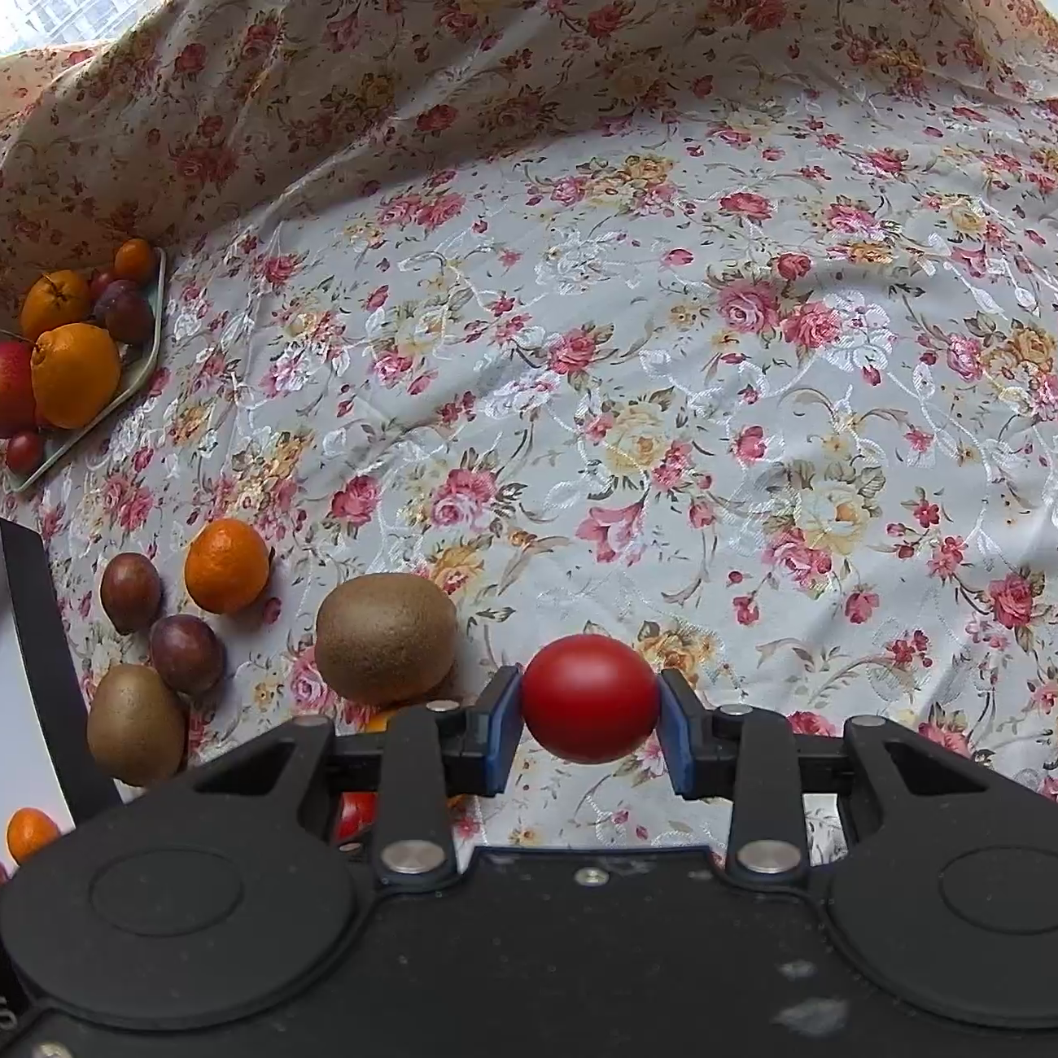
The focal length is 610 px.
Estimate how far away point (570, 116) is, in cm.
31.2
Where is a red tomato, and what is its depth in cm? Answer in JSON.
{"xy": [589, 696], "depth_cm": 12.0}
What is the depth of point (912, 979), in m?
0.036
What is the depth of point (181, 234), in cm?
32.8
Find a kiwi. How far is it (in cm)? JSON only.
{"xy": [386, 630], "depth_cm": 19.1}
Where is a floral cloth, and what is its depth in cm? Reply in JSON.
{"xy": [702, 332], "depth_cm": 25.3}
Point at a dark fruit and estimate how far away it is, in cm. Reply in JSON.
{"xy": [187, 652], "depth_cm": 21.5}
